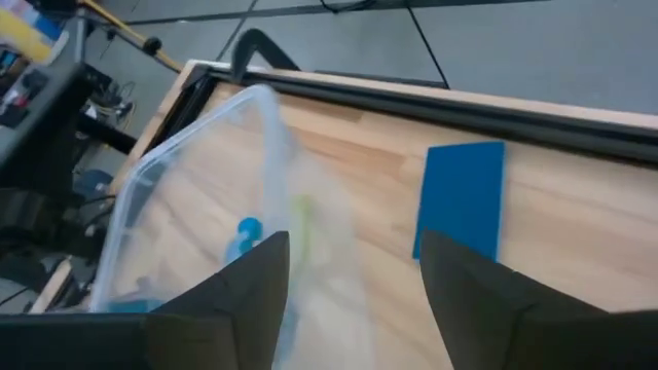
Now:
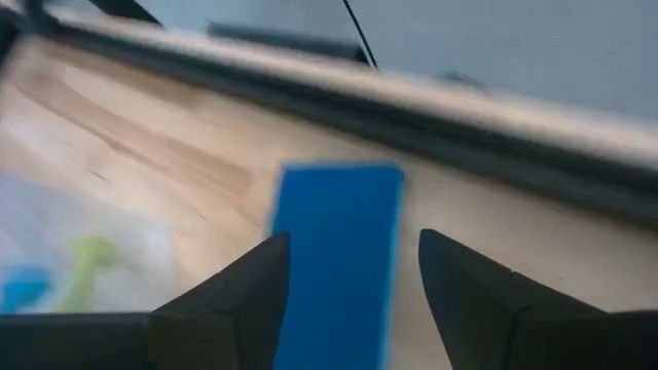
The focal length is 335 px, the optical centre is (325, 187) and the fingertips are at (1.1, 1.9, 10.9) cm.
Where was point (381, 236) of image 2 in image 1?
[495, 181]
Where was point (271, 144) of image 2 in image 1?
[414, 139]
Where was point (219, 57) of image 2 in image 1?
[373, 89]
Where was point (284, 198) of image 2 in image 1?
[429, 168]
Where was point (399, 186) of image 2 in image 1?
[504, 154]
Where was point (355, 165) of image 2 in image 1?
[476, 145]
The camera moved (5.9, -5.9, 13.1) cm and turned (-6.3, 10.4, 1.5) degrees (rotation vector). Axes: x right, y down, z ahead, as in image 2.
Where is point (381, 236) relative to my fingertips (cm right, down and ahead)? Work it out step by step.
In image 1: (495, 181)
Lens distortion: small
With the camera's turn undone = (495, 181) rotated by (6.3, -10.4, -1.5) degrees = (425, 142)
Disparity in y = 142 - 236 = -94 px
Pixels from centre = 142 - 187 = -45 px
Depth = (focal length * move down - pixels from centre * move ahead) / disparity = (335 * (-5.9) - (-45) * 13.1) / (-94) = (-1976.5 - (-589.5)) / (-94) = -1387 / (-94) = 14.8 cm
Right of the camera = (x - centre x) * depth / focal length = (381 - 325) * 14.8 / 335 = 2.5 cm
Down from the camera = (y - centre y) * depth / focal length = (236 - 187) * 14.8 / 335 = 2.2 cm
Offset = (right, down, depth) - fingertips = (2.5, 2.2, 14.8) - (1.1, 1.9, 10.9) = (1.4, 0.3, 3.9) cm
Between the fingers? no
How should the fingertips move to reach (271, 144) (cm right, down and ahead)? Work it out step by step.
In image 1: (414, 139)
Lens distortion: small
With the camera's turn undone = (414, 139) rotated by (6.3, -10.4, -1.5) degrees = (351, 101)
Disparity in x = 351 - 271 = 80 px
Pixels from centre = 351 - 325 = 26 px
Depth = (focal length * move right - pixels from centre * move ahead) / disparity = (335 * 5.9 - 26 * 13.1) / 80 = (1976.5 - 340.6) / 80 = 1635.9 / 80 = 20.4 cm
Right of the camera = (x - centre x) * depth / focal length = (271 - 325) * 20.4 / 335 = -3.3 cm
Down from the camera = (y - centre y) * depth / focal length = (144 - 187) * 20.4 / 335 = -2.6 cm
Offset = (right, down, depth) - fingertips = (-3.3, -2.6, 20.4) - (1.1, 1.9, 10.9) = (-4.4, -4.5, 9.5) cm
Between the fingers? no
